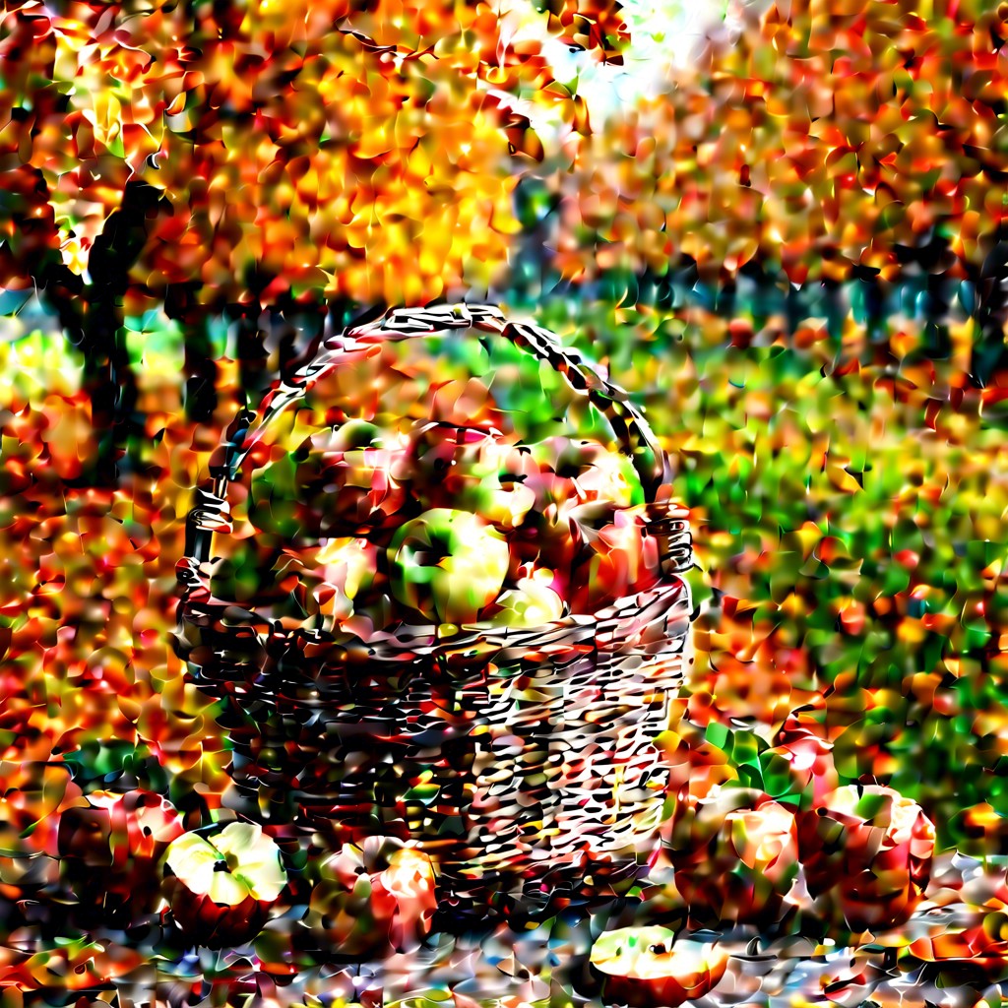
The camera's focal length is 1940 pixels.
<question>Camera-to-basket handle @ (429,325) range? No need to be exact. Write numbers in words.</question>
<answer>One hundred thirty-two centimetres.</answer>
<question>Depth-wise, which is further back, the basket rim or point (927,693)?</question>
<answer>Point (927,693).</answer>
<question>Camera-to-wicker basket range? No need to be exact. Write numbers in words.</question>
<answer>One hundred twenty-one centimetres.</answer>
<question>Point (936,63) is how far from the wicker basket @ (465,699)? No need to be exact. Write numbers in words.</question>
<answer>Sixty-five centimetres.</answer>
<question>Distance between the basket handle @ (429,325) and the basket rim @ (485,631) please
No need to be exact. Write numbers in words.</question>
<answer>Twenty-four centimetres.</answer>
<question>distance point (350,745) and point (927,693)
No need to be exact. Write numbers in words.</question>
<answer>Fifty-two centimetres.</answer>
